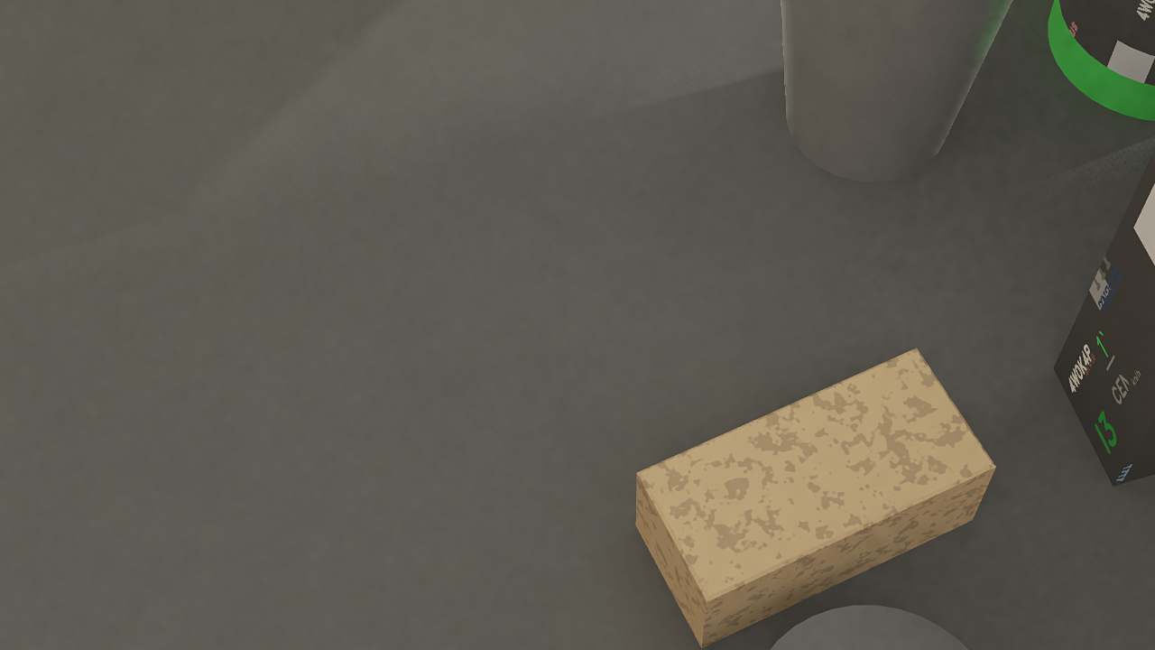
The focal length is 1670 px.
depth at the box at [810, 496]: 0.382 m.
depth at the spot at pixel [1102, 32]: 0.457 m.
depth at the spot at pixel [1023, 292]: 0.445 m.
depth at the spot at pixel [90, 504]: 0.421 m.
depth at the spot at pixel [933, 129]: 0.445 m.
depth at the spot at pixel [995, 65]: 0.484 m.
